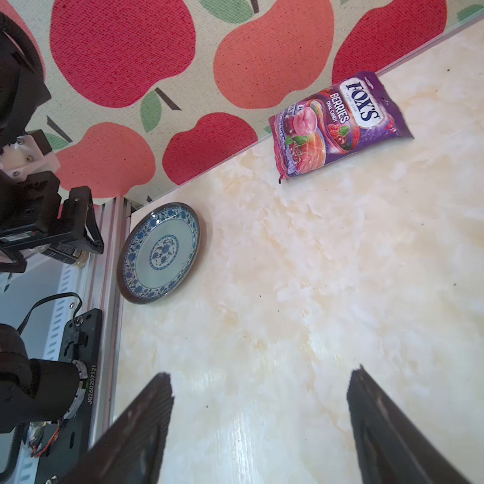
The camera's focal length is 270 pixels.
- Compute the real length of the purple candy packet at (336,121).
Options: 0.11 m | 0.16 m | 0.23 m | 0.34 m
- 0.16 m
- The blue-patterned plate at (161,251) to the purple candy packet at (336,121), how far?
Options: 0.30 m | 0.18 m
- 0.30 m
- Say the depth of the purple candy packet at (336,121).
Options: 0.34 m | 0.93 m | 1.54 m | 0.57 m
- 0.34 m
